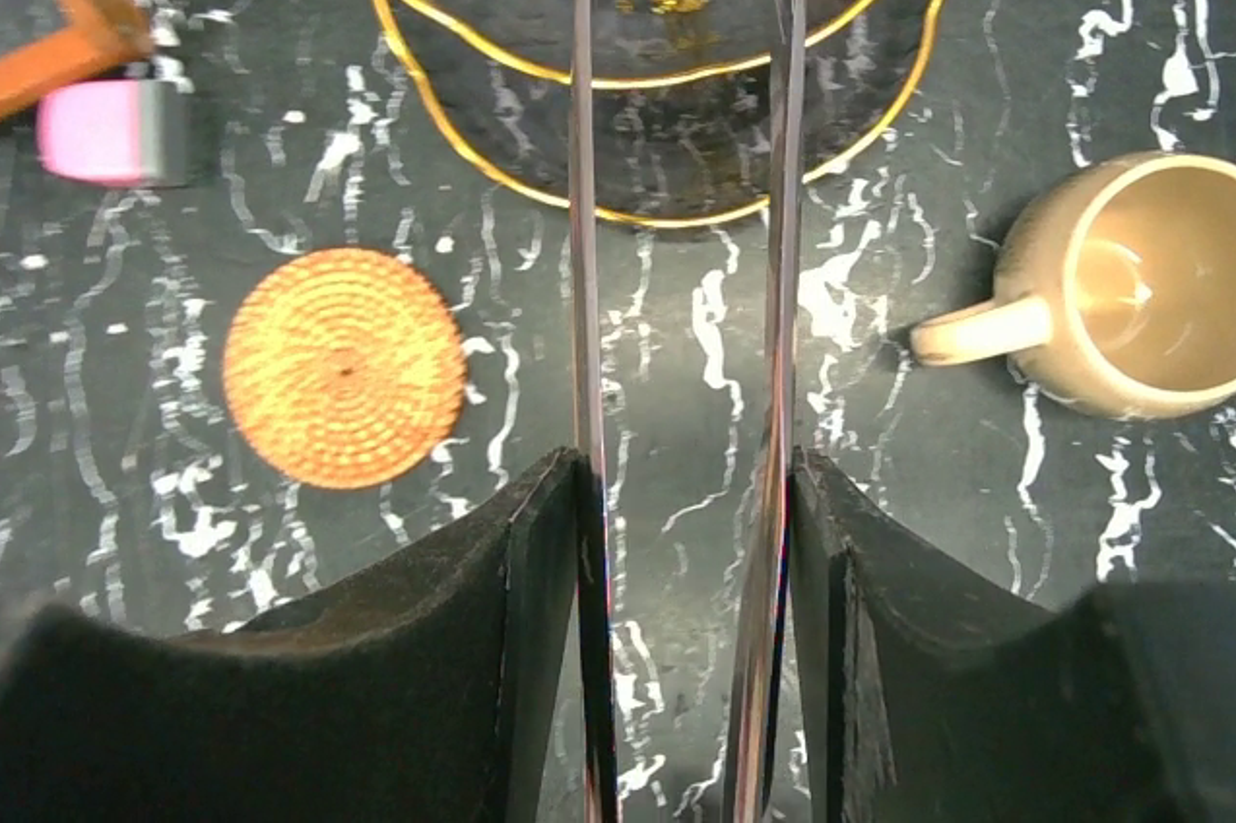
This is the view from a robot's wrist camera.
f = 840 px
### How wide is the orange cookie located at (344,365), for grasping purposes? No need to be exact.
approx. 11 centimetres

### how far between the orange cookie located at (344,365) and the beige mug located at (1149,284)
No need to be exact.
approx. 35 centimetres

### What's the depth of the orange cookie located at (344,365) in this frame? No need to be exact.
approx. 37 centimetres

